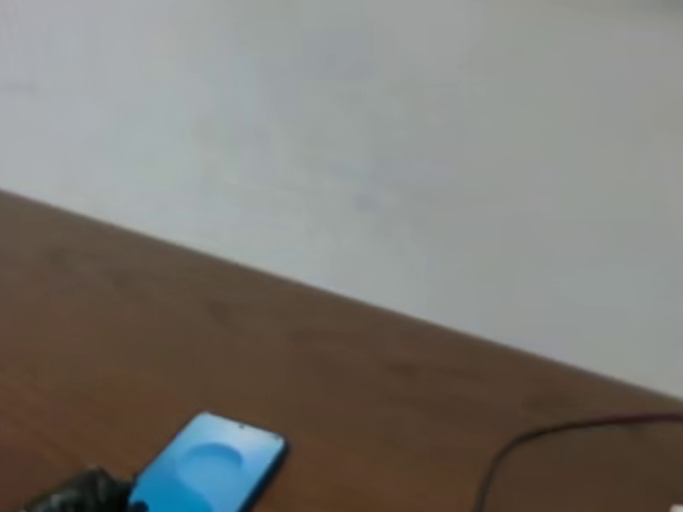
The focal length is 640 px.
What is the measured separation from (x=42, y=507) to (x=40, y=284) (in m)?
0.632

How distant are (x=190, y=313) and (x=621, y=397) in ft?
1.447

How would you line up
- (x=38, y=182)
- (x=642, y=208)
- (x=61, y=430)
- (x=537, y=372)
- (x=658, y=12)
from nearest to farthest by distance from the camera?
(x=61, y=430)
(x=658, y=12)
(x=642, y=208)
(x=537, y=372)
(x=38, y=182)

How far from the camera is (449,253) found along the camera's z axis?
26.06 inches

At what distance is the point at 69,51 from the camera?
2.450 ft

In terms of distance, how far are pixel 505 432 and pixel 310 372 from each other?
0.601 feet

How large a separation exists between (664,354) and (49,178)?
0.734m

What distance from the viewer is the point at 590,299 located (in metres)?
0.624

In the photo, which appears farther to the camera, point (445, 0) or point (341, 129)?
point (341, 129)

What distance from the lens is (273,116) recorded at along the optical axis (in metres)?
0.684

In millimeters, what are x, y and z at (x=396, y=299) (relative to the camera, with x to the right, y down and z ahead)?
(63, 49, 703)

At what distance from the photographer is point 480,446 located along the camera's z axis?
51.4cm

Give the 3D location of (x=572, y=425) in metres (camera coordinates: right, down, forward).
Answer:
(0.213, 0.156, 0.558)

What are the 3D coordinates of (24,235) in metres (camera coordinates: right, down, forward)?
(-0.350, -0.022, 0.757)

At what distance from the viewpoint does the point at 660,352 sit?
0.614 meters

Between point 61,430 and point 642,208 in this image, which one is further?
point 642,208

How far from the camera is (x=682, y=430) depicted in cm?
57.2

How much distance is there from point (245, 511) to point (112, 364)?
20.1cm

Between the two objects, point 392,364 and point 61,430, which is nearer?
point 61,430

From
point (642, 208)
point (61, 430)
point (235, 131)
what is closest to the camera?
point (61, 430)

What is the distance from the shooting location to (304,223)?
71.2cm

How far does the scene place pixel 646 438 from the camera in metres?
0.554

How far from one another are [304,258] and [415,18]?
28.3 cm
